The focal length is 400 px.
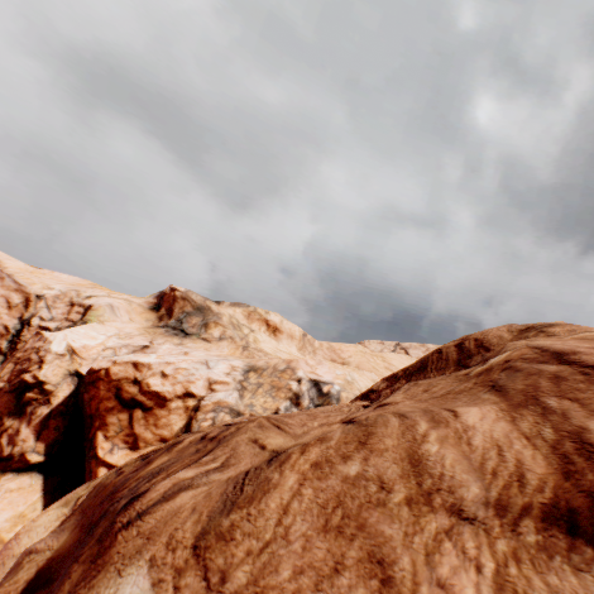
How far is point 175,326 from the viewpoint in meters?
37.2

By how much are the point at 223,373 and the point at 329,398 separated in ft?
23.5

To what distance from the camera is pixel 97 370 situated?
2397cm

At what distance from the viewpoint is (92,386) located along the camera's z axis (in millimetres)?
24086

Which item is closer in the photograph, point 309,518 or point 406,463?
point 309,518

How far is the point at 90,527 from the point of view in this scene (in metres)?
8.02

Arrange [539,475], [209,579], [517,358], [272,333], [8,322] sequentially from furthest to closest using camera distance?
[272,333] > [8,322] > [517,358] > [539,475] > [209,579]

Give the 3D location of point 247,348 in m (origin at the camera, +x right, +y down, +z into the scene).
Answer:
(-4.25, 4.61, 34.87)

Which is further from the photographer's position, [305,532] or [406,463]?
[406,463]

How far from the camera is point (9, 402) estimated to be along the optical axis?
1014 inches

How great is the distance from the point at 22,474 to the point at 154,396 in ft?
28.1

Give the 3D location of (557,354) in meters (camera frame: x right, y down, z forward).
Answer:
(5.05, 1.14, 7.55)

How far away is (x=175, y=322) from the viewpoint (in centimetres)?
3779

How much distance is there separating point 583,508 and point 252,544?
372 centimetres

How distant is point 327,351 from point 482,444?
39.7 metres

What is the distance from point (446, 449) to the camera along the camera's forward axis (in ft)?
16.8

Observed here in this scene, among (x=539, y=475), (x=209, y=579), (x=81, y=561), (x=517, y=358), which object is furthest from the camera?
(x=517, y=358)

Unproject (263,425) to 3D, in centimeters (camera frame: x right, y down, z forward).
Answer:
(-68, 270, 822)

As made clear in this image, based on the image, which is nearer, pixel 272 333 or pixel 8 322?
pixel 8 322

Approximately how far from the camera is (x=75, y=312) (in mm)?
34264

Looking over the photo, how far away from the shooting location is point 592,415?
560 cm

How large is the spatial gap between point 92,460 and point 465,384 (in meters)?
22.1

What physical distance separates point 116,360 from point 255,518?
22573mm
